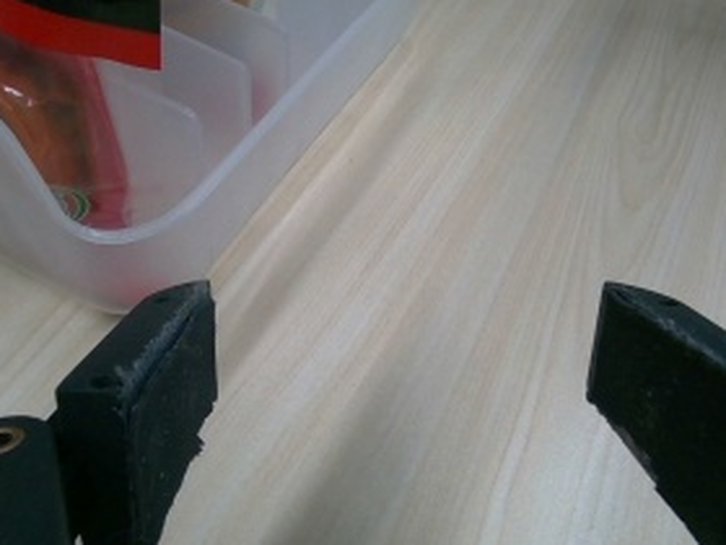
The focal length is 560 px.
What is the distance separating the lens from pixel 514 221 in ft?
0.745

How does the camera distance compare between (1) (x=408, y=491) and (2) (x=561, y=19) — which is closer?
(1) (x=408, y=491)

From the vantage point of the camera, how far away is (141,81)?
5.32 inches

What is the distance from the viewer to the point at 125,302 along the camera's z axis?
6.39 inches

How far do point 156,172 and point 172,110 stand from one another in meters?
0.019

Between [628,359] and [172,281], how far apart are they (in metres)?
0.126

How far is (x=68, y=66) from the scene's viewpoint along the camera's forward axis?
13.3 centimetres

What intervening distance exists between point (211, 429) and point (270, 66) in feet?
0.370

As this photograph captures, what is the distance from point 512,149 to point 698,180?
0.090 m

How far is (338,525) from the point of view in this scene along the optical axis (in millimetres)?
151

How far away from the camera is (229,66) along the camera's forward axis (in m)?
0.154

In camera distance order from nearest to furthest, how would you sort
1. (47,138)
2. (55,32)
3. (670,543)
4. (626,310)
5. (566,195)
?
(626,310) → (55,32) → (47,138) → (670,543) → (566,195)

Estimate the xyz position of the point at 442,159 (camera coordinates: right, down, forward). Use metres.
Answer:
(0.033, -0.048, 0.241)

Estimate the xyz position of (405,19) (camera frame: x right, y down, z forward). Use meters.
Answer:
(0.020, -0.120, 0.269)

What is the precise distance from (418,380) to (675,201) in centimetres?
15.4

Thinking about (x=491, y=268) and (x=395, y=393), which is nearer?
(x=395, y=393)

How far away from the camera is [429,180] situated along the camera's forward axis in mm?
233

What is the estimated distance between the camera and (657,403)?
7.3 centimetres

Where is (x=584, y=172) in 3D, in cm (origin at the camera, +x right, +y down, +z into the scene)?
(9.8, -4.4, 25.2)

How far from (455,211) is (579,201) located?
58mm

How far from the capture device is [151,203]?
157mm

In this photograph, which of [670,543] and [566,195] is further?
[566,195]

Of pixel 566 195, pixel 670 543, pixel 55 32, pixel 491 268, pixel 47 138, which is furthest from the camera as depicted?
pixel 566 195
